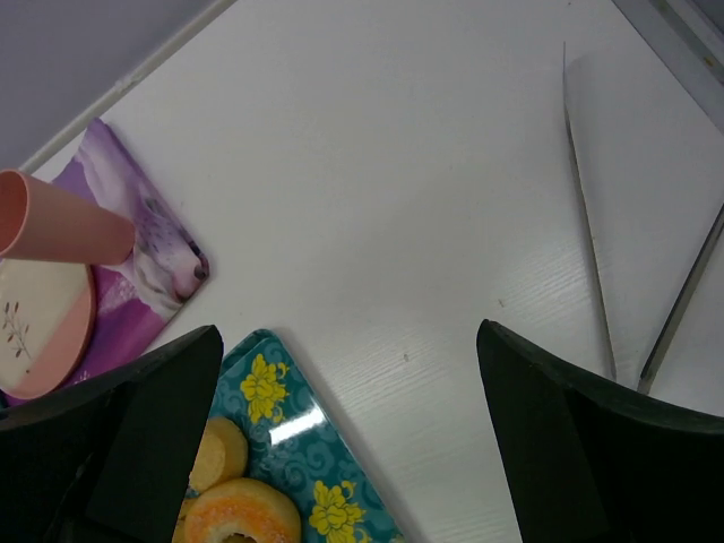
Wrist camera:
> Tell me: right or left, which direction moves the gripper toward the bread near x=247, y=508?
left
> If only the teal tray near x=300, y=455 can move, must it move right to line up with the gripper? Yes or no?
yes
> Left or right: which way does the teal tray near x=300, y=455 travel to reach the pink cup in this shot?
left
> Which way does the bread have to go in the picture to reach the pink cup? Up or down?
up
> quick one: in the image, would the pink cup go down or up to get to the teal tray near x=300, y=455?
down
> Suppose the gripper extends 3 cm forward. Do the fingertips end up beyond the point level with the teal tray near x=300, y=455? Yes or no?
no
